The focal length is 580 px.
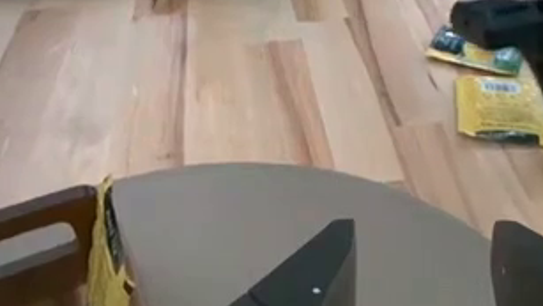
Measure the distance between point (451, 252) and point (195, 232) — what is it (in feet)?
0.464

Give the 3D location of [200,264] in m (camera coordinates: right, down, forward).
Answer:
(-0.035, 0.058, 0.313)

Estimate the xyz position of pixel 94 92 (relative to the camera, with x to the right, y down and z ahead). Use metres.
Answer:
(-0.123, -0.043, 0.440)

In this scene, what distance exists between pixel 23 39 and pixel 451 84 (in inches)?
13.53

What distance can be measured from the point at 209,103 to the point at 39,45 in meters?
0.165

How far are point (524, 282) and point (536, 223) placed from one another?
25.8 cm

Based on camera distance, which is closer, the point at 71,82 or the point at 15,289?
the point at 15,289

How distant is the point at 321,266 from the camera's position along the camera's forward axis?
0.082 meters

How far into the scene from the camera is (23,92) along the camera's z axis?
44.6 cm

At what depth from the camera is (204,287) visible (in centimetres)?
30.2

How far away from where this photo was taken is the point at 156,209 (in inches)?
13.60

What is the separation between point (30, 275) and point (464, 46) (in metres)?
0.343

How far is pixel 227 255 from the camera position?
1.035 feet

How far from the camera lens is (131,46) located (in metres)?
0.486

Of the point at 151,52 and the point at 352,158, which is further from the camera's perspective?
the point at 151,52

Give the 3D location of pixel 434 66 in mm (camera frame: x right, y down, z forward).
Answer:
(130, -69, 440)

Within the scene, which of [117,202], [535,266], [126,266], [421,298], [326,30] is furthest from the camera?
[326,30]

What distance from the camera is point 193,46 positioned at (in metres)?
0.481

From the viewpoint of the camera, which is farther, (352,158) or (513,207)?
(352,158)

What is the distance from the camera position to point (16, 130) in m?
0.415

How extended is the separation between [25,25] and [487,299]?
0.432 m

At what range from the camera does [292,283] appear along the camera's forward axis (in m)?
0.077

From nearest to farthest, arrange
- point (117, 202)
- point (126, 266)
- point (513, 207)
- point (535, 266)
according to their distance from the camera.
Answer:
1. point (535, 266)
2. point (126, 266)
3. point (513, 207)
4. point (117, 202)
